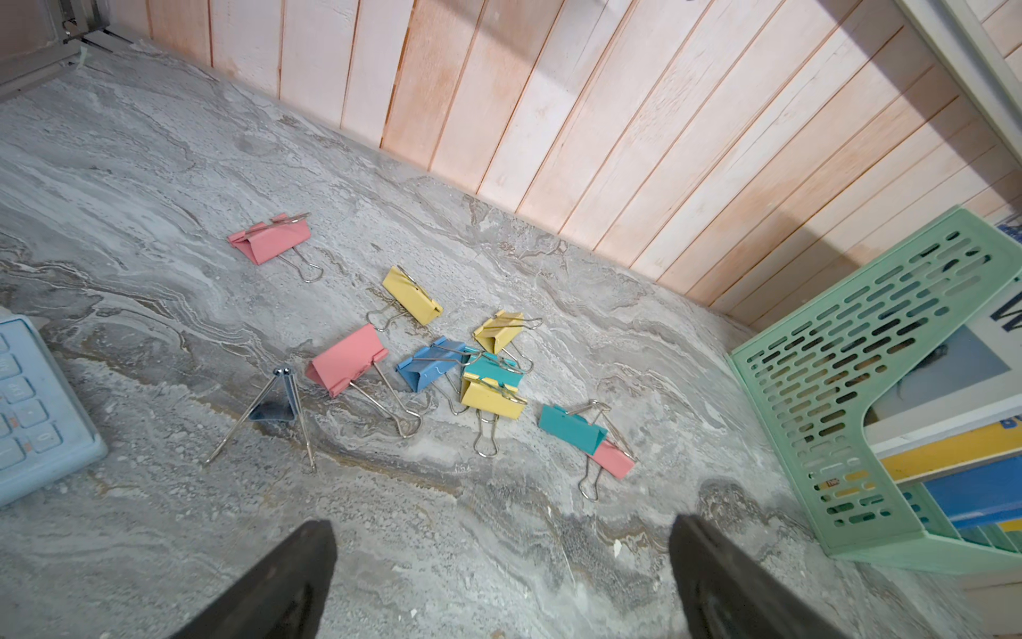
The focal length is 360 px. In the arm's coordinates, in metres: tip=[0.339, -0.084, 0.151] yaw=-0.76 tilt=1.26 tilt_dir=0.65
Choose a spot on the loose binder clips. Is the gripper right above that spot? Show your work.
Loose binder clips: pixel (437, 368)
Where the gripper would land: (382, 604)
Error right in the picture ≈ 0.006 m
Error up in the picture ≈ 0.133 m
Picture right, in the arm's axes = (cos(yaw), sin(yaw)) = (cos(-0.76), sin(-0.76)) = (0.725, -0.689)
Picture up, in the arm's axes = (-sin(yaw), cos(yaw)) = (0.689, 0.725)
Move = error right × picture right + error up × picture up = 0.006 × (0.725, -0.689) + 0.133 × (0.689, 0.725) = (0.096, 0.092) m
Goal = tip + move = (0.339, -0.084) + (0.096, 0.092) = (0.435, 0.008) m
Length of the move = √(0.096² + 0.092²) = 0.133 m
Lined up (within 0.02 m)? 0.133 ≥ 0.02, so no
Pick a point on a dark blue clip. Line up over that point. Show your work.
Dark blue clip: pixel (270, 413)
Where the gripper would land: (382, 604)
Error right in the picture ≈ -0.083 m
Error up in the picture ≈ 0.076 m
Picture right, in the arm's axes = (cos(yaw), sin(yaw)) = (cos(-0.76), sin(-0.76)) = (0.725, -0.689)
Picture up, in the arm's axes = (-sin(yaw), cos(yaw)) = (0.689, 0.725)
Move = error right × picture right + error up × picture up = -0.083 × (0.725, -0.689) + 0.076 × (0.689, 0.725) = (-0.008, 0.112) m
Goal = tip + move = (0.339, -0.084) + (-0.008, 0.112) = (0.331, 0.028) m
Length of the move = √((-0.008)² + 0.112²) = 0.112 m
Lined up to begin with (within 0.02 m)? 0.112 ≥ 0.02, so no
